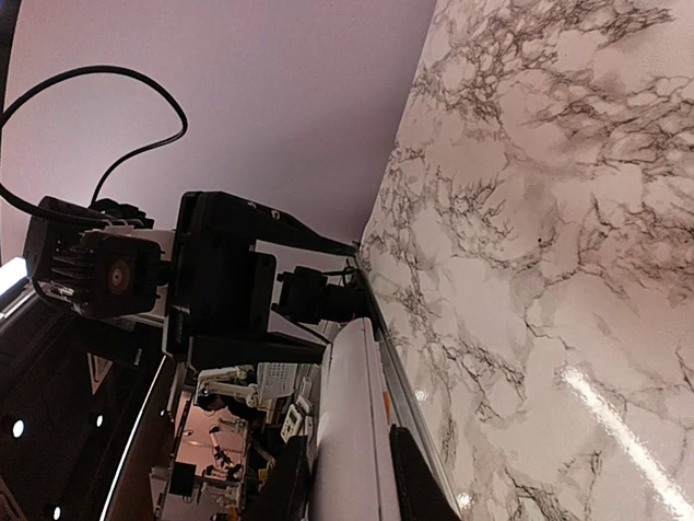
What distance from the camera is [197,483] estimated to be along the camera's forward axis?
2.836m

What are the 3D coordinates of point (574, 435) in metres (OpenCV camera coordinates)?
(0.133, 0.101, 0.176)

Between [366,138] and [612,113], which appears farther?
[366,138]

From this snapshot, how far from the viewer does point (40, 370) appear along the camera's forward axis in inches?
108.99

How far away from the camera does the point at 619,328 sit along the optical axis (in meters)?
0.168

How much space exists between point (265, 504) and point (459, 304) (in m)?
0.309

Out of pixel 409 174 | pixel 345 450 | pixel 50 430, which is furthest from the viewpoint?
pixel 50 430

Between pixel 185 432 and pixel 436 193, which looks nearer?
pixel 436 193

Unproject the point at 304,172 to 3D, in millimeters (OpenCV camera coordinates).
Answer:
(-87, -179, 752)

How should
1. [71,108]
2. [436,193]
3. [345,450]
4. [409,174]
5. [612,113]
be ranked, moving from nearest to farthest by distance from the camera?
[345,450], [612,113], [436,193], [409,174], [71,108]

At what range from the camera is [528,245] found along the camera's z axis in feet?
0.868

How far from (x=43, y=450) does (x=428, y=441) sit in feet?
14.120

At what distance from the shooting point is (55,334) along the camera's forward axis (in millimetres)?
3054

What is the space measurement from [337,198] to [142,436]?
15.447 ft

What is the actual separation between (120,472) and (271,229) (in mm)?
4881

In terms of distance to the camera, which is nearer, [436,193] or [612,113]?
[612,113]

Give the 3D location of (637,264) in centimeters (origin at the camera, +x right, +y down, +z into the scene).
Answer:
(15.9, 0.2, 16.4)

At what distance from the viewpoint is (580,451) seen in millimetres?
167

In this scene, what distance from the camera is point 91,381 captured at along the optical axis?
3.709m

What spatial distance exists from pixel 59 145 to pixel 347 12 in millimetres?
688

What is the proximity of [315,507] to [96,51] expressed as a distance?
0.880 metres

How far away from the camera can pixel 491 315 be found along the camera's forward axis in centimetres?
29.2

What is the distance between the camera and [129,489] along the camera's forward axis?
10.833 ft
